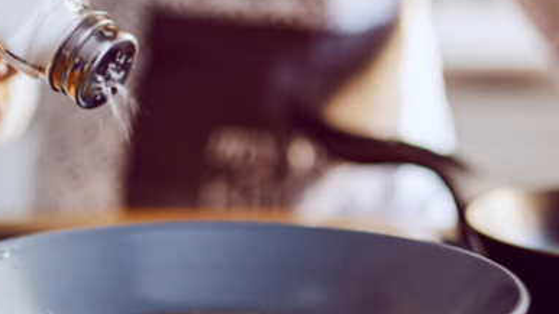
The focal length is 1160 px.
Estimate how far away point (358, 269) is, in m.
0.552
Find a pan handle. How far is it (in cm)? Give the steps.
Pixel: (391, 155)
Opposite edges: (290, 109), (468, 198)
Size in the image = √((468 − 290)² + (198 − 109)²) = 199 px
Actual size ≈ 12.2 cm
Depth = focal length × actual size ÷ size in the image = 1160 × 12.2 ÷ 199 = 71.1 cm
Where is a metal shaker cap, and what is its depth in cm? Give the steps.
Pixel: (93, 61)
Opposite edges: (70, 97), (115, 26)
Size in the image = √((115 − 70)² + (97 − 26)²) = 84 px
Actual size ≈ 3.8 cm
Depth = focal length × actual size ÷ size in the image = 1160 × 3.8 ÷ 84 = 52.5 cm
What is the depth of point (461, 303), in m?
0.496
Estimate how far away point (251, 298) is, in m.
0.564
